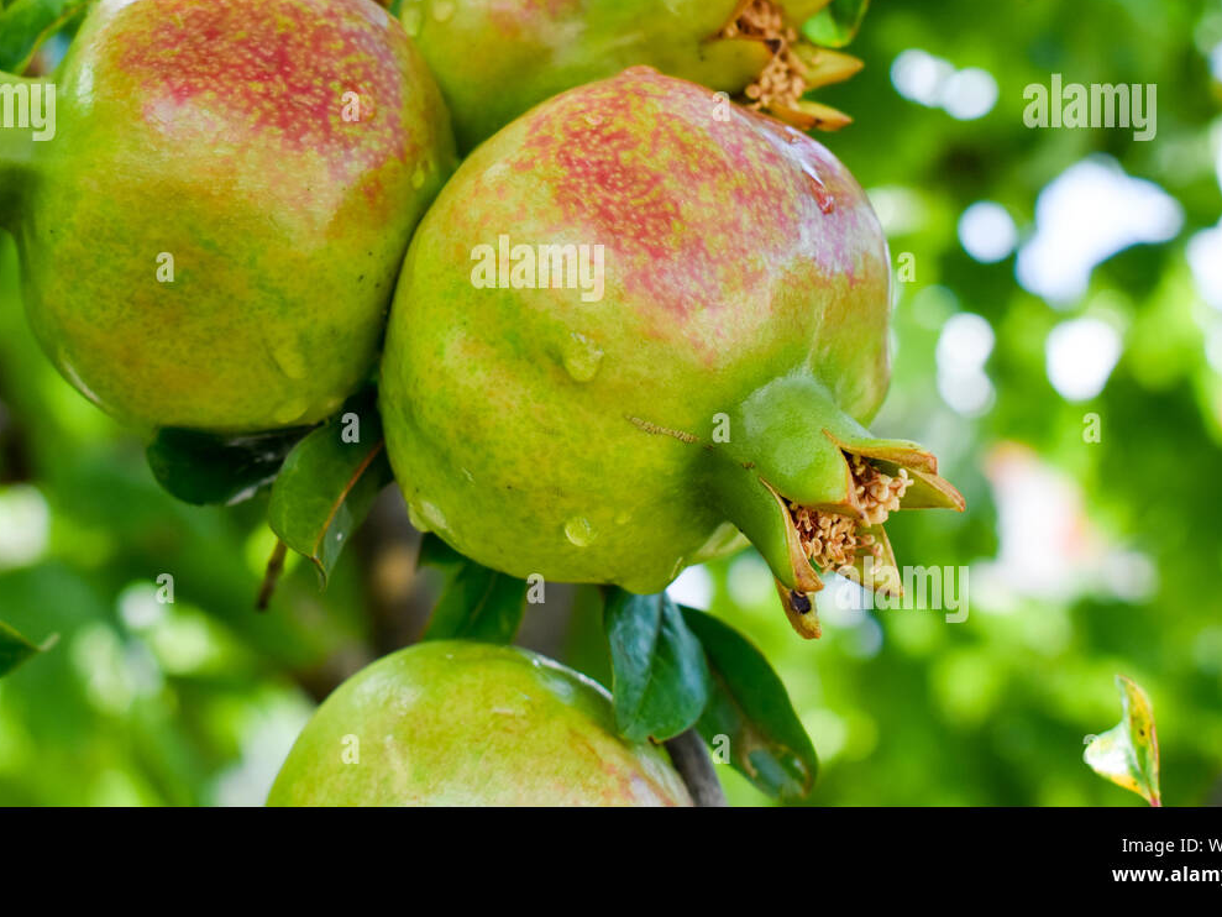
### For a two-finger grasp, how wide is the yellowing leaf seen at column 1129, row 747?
0.5 inches

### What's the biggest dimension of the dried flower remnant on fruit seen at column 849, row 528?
0.8 inches

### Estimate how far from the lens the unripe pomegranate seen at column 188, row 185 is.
13.7 inches

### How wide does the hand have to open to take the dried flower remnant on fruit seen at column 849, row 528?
0.6 inches

